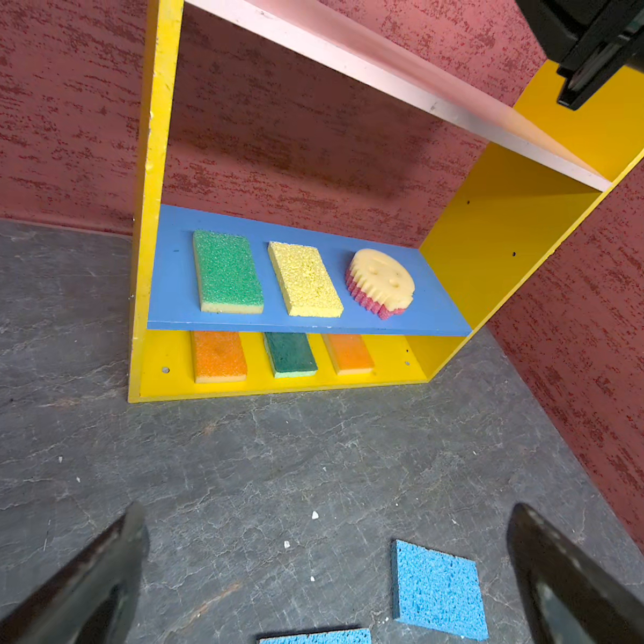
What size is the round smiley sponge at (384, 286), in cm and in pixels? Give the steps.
Real span ≈ 10.0 cm
Opposite edges: (350, 265), (410, 303)
Apparent span = √((410 − 350)² + (303 − 265)²) = 71 px
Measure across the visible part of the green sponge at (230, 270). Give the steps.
Real span ≈ 6.9 cm
Opposite edges: (196, 275), (255, 268)
Apparent span = √((255 − 196)² + (275 − 268)²) = 59 px
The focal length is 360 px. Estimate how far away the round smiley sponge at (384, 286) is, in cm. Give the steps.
Depth = focal length × real span / apparent span = 360 × 10.0 / 71 = 50.7 cm
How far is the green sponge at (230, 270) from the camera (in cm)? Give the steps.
Depth = focal length × real span / apparent span = 360 × 6.9 / 59 = 42.1 cm
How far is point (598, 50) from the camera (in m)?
0.192
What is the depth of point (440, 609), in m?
0.426
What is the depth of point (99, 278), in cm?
55.1
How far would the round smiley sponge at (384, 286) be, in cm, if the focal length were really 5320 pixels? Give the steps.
Depth = focal length × real span / apparent span = 5320 × 10.0 / 71 = 749.3 cm
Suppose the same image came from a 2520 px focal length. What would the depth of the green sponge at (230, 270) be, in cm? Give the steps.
Depth = focal length × real span / apparent span = 2520 × 6.9 / 59 = 294.7 cm
